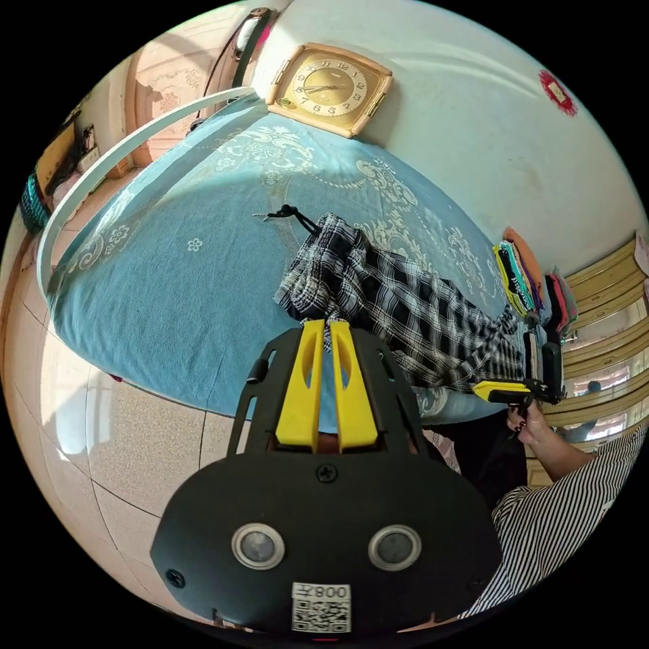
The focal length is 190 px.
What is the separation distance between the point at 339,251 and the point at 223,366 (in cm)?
22.2

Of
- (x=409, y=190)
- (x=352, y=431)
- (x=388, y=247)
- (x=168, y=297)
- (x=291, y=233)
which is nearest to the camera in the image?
(x=352, y=431)

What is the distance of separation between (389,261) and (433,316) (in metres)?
0.157

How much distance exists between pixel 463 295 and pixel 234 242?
0.615 metres

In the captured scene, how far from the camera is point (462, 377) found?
374mm

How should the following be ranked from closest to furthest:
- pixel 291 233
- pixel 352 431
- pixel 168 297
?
pixel 352 431
pixel 168 297
pixel 291 233

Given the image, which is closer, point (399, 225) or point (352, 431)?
point (352, 431)

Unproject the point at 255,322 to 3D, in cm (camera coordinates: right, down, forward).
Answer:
(-9.2, -1.1, 23.5)

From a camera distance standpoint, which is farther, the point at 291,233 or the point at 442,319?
the point at 442,319

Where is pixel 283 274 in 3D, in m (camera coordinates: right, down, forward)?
(-0.064, -0.083, 0.268)

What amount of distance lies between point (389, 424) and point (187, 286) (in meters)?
0.269

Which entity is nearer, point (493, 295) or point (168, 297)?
point (168, 297)

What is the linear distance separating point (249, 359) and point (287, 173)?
15.85 inches

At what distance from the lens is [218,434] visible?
0.638 meters

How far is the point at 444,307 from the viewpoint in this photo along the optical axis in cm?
42.2

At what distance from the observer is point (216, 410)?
0.632ft

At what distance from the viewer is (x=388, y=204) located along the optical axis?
0.450m

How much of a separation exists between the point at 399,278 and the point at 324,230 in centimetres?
18.5

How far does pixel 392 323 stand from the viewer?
323 mm

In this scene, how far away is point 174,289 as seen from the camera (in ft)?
0.651

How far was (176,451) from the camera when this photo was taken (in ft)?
1.756

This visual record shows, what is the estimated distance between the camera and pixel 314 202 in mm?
338

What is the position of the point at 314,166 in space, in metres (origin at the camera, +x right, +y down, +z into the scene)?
(-0.032, -0.414, 0.375)
